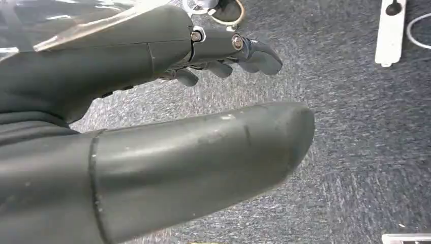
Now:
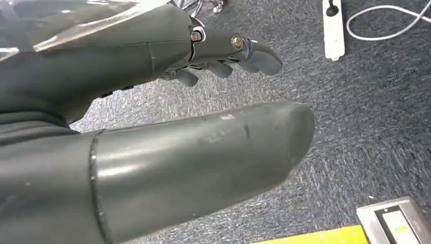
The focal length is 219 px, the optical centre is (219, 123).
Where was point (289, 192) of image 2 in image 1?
[308, 202]
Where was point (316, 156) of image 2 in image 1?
[345, 169]
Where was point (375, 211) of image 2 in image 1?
[403, 241]
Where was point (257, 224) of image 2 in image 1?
[269, 228]
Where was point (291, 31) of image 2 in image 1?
[339, 26]
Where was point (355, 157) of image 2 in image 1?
[390, 179]
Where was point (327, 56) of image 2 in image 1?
[376, 61]
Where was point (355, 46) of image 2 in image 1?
[413, 53]
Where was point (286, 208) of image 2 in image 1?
[303, 218]
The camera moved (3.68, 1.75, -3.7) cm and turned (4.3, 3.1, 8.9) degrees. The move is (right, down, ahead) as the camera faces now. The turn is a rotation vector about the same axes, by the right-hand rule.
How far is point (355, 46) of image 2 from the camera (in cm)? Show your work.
Same point in image 1: (413, 53)
Lens distortion: small
Corrected for the turn = (413, 53) rotated by (-4.3, -3.1, -8.9) degrees = (378, 47)
Parallax in x = 378 - 355 = 23 px
Pixels from centre = 378 - 219 = 159 px
Depth = (focal length · move right - pixels from centre · move ahead) / parallax = (219 · 3.68 - 159 · (-3.7)) / 23 = (805.92 - (-588.3)) / 23 = 1394.22 / 23 = 60.6 cm
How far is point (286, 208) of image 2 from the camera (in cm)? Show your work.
Same point in image 1: (303, 218)
Lens distortion: small
Corrected for the turn = (303, 218) rotated by (-4.3, -3.1, -8.9) degrees = (307, 222)
Parallax in x = 307 - 286 = 21 px
Pixels from centre = 307 - 219 = 88 px
Depth = (focal length · move right - pixels from centre · move ahead) / parallax = (219 · 3.68 - 88 · (-3.7)) / 21 = (805.92 - (-325.6)) / 21 = 1131.52 / 21 = 53.9 cm
